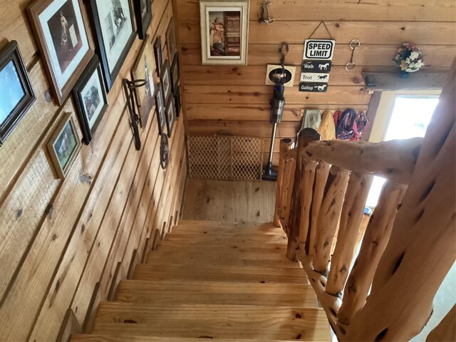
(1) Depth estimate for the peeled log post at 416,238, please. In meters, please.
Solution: ~2.097 meters
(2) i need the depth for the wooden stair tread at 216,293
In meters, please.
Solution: ~3.139 meters
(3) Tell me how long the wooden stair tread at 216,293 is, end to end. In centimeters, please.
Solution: ~102.4 centimeters
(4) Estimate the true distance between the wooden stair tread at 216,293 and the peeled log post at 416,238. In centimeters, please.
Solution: ~132.4 centimeters
